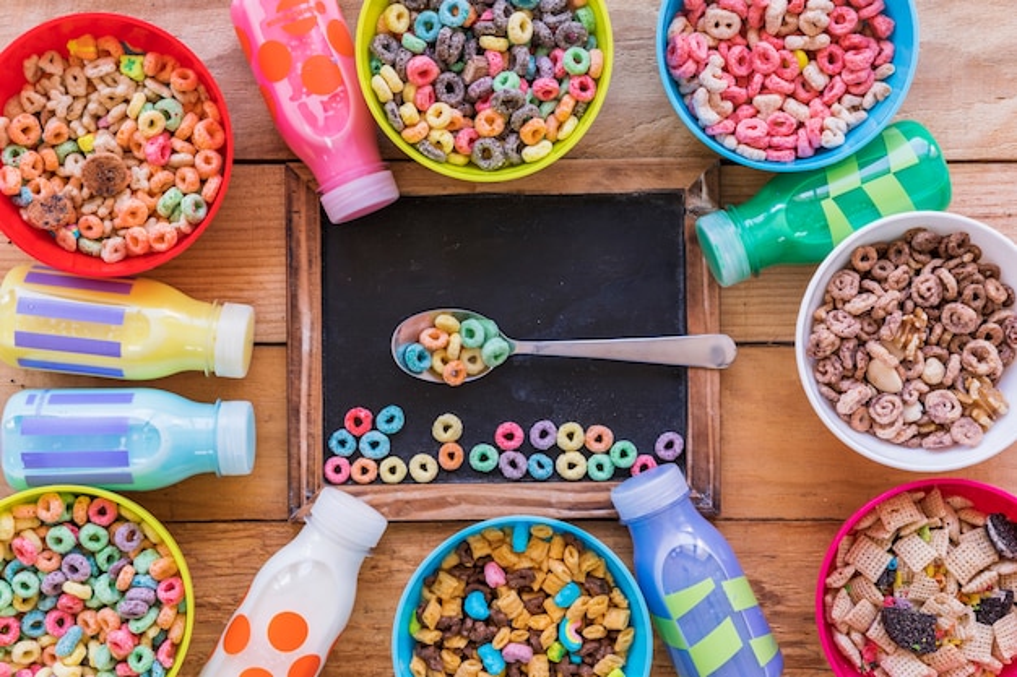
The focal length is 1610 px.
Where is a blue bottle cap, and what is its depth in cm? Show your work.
Pixel: (649, 492)
Edge pixels: (614, 507), (684, 476)
Apparent span = √((684 - 614)² + (507 - 476)²) = 77 px
True span ≈ 3.9 cm
Distance = focal length · true span / apparent span = 1610 · 3.9 / 77 = 81.5 cm
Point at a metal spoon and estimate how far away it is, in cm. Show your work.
Pixel: (580, 348)
Edge pixels: (392, 341), (736, 351)
Apparent span = √((736 - 392)² + (351 - 341)²) = 344 px
True span ≈ 18.2 cm
Distance = focal length · true span / apparent span = 1610 · 18.2 / 344 = 85.2 cm
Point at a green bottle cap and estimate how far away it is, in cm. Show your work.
Pixel: (723, 247)
Edge pixels: (709, 215), (738, 281)
Apparent span = √((738 - 709)² + (281 - 215)²) = 72 px
True span ≈ 3.8 cm
Distance = focal length · true span / apparent span = 1610 · 3.8 / 72 = 85.0 cm
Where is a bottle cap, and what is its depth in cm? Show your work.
Pixel: (359, 197)
Edge pixels: (325, 210), (393, 184)
Apparent span = √((393 - 325)² + (210 - 184)²) = 73 px
True span ≈ 3.8 cm
Distance = focal length · true span / apparent span = 1610 · 3.8 / 73 = 83.8 cm
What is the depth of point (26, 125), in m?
0.807
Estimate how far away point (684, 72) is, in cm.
81.4
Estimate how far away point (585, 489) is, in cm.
85.6
